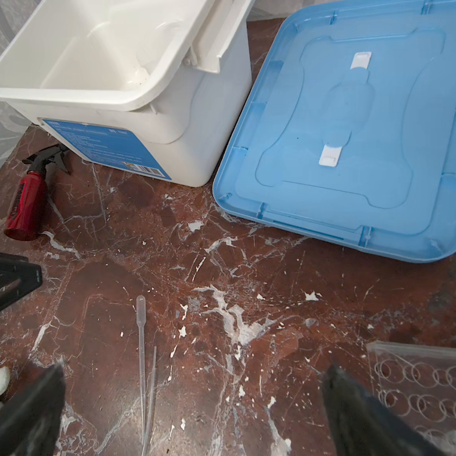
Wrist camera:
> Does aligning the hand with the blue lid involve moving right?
Yes
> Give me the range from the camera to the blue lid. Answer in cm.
28.8 centimetres
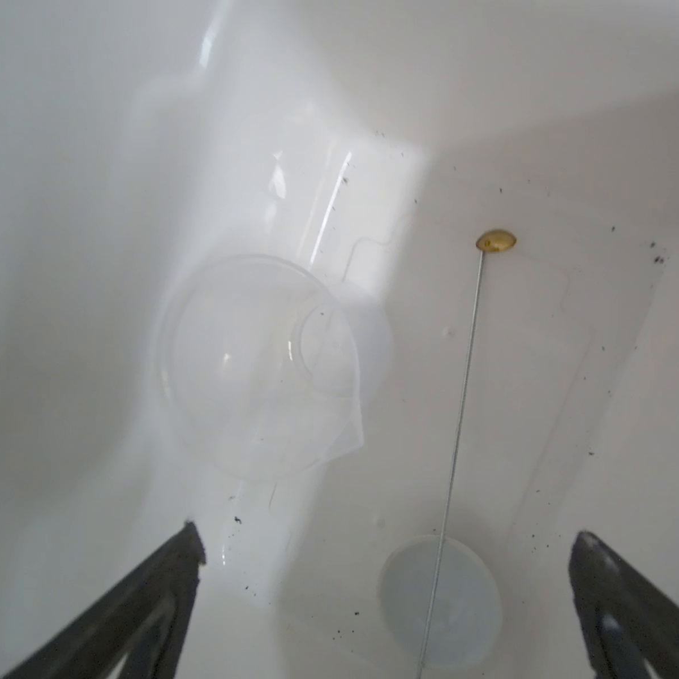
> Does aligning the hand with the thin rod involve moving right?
Yes
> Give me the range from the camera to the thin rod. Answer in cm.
20.2 centimetres
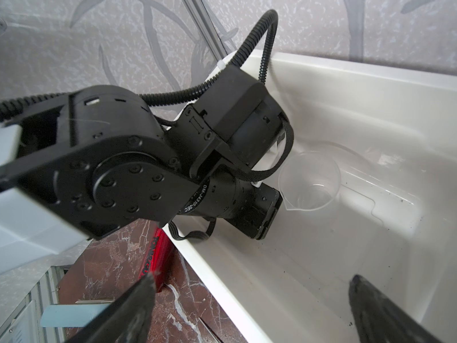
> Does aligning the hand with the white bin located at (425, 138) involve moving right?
Yes
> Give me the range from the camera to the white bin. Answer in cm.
18.7 centimetres
